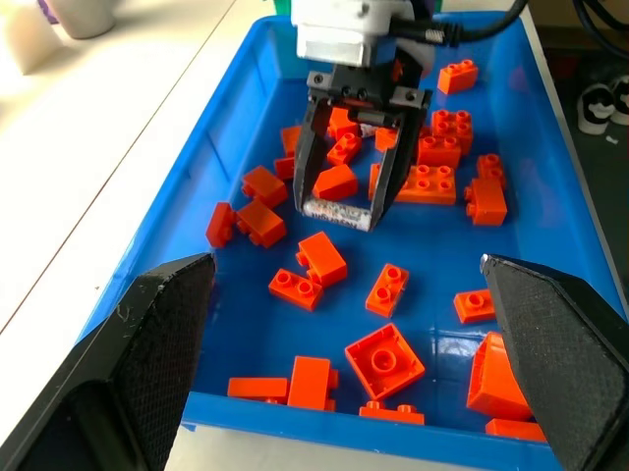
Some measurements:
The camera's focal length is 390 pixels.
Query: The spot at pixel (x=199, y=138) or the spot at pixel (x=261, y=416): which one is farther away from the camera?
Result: The spot at pixel (x=199, y=138)
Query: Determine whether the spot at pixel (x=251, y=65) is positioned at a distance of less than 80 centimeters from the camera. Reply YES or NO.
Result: YES
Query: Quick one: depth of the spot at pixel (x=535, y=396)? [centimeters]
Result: Approx. 7.7 centimeters
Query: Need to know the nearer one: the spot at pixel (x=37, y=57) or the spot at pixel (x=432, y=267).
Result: The spot at pixel (x=432, y=267)
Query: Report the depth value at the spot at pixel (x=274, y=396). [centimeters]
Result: Approx. 18.9 centimeters
